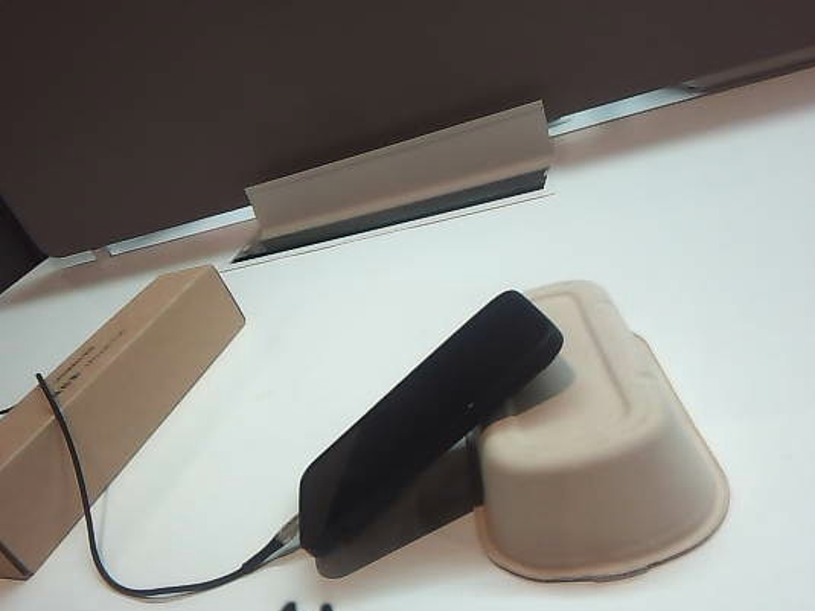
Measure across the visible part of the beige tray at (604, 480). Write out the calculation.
Real span ≈ 9.6 cm
Edge pixels: (485, 495), (669, 385)
Apparent span = sqrt((669 - 485)^2 + (495 - 385)^2) = 214 px
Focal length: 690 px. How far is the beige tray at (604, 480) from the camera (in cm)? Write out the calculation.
Distance = focal length * real span / apparent span = 690 * 9.6 / 214 = 31.0 cm
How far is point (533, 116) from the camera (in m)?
0.707
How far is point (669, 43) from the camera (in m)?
0.664
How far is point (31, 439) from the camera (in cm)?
46.5
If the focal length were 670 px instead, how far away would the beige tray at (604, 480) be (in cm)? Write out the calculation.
Distance = focal length * real span / apparent span = 670 * 9.6 / 214 = 30.1 cm
